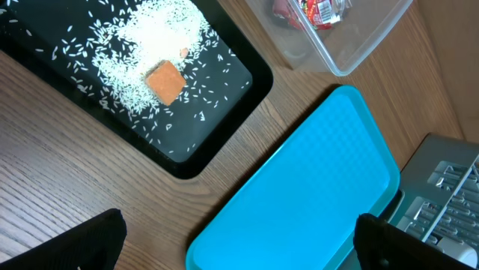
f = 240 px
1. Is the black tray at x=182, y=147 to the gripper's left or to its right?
left
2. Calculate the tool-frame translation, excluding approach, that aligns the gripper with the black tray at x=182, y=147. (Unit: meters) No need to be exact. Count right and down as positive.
[-0.08, +0.09]
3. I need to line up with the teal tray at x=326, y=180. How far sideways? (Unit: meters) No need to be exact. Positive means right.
+0.16
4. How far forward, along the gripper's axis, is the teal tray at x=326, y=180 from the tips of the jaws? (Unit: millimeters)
300
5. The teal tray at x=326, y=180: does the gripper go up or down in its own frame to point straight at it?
down
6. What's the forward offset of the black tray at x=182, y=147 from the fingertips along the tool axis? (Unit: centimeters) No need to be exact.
22
